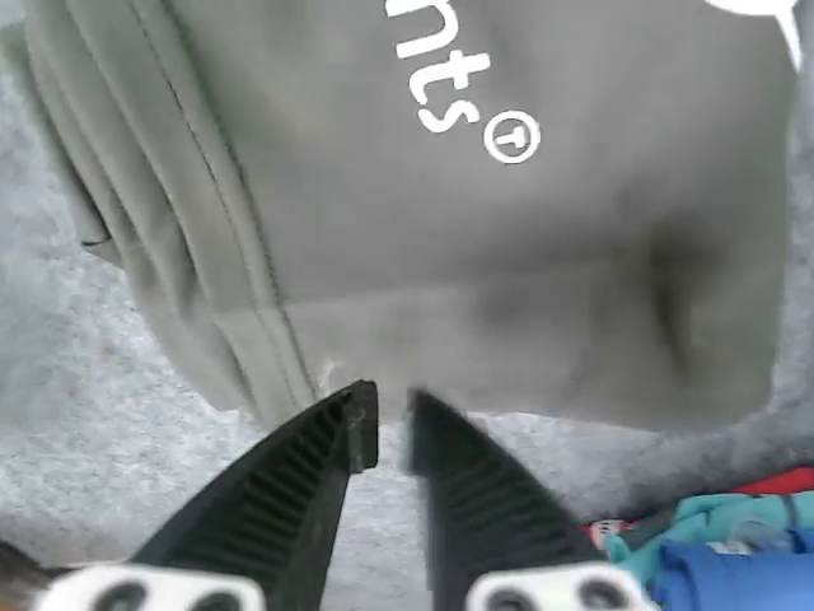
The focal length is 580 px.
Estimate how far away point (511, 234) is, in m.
0.160
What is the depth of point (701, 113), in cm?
14.1
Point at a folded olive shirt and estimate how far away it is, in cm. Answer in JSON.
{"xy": [509, 253], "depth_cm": 16.3}
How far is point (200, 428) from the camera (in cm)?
21.9
